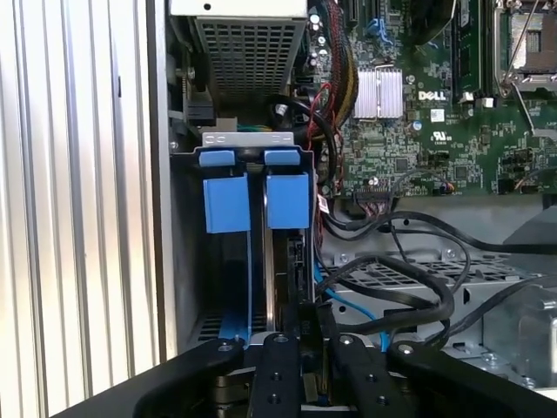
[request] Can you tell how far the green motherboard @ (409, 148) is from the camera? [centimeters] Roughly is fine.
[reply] 31 cm, roughly.
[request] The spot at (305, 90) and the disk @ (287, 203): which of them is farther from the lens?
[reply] The spot at (305, 90) sits farther back.
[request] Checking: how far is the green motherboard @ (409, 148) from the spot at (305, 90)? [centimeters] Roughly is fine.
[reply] approx 11 cm
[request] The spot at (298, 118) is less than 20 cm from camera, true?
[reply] Nope
